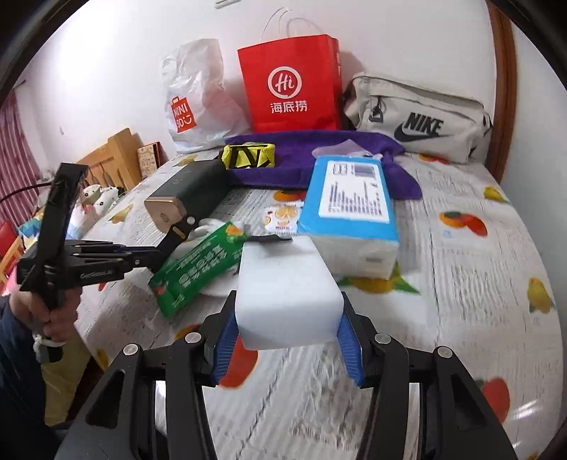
Of the two, the red paper bag seen at (x=291, y=88) and the blue tissue pack seen at (x=354, y=205), the one nearest the camera is the blue tissue pack.
Measured from the camera, the farther of the yellow-black cloth seen at (x=248, y=156) and the white foam block seen at (x=287, y=294) is the yellow-black cloth.
Going straight from the red paper bag seen at (x=291, y=88) to the Nike pouch seen at (x=418, y=120) covers 30.1cm.
The image puts the surface at (x=240, y=103) at a depth of 54.9cm.
The estimated depth of the Nike pouch seen at (x=418, y=120) from the camera is 35.6cm.
The distance from the blue tissue pack seen at (x=354, y=205) to the yellow-black cloth seen at (x=248, y=156) is 26.8cm.
Between the surface at (x=318, y=415) and the surface at (x=342, y=153), the one that comes first in depth is the surface at (x=318, y=415).
The z-distance from the camera to the surface at (x=472, y=277) is 17.7cm.
